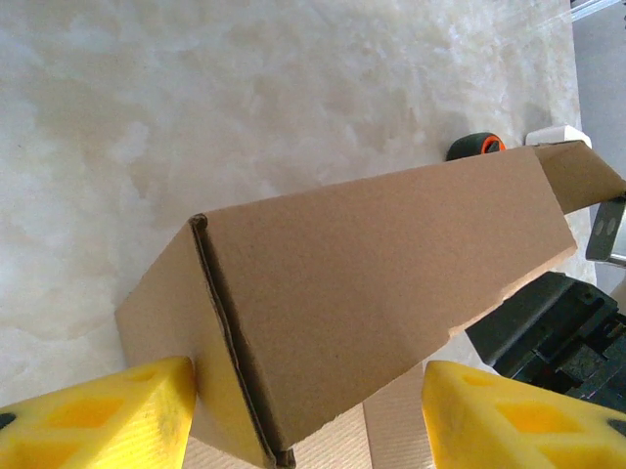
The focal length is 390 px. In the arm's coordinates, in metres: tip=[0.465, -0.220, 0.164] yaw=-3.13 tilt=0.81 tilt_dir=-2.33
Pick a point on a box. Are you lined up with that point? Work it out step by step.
Box: pixel (300, 300)
Where the gripper would land if it went straight down: (309, 378)
Gap right in the picture ≈ -0.010 m
Gap up in the picture ≈ 0.020 m
Picture right, in the arm's axes = (cos(yaw), sin(yaw)) = (cos(-3.13), sin(-3.13)) = (-1.000, -0.012)
Picture up, in the arm's axes = (-sin(yaw), cos(yaw)) = (0.012, -1.000)
Move = gap right · picture right + gap up · picture up = -0.010 · (-1.000, -0.012) + 0.020 · (0.012, -1.000) = (0.010, -0.020) m
New position = tip + move = (0.465, -0.220) + (0.010, -0.020) = (0.475, -0.240) m
Distance to move = √(0.010² + (-0.020)²) = 0.022 m
Lined up (within 0.02 m)? 0.022 ≥ 0.02, so no
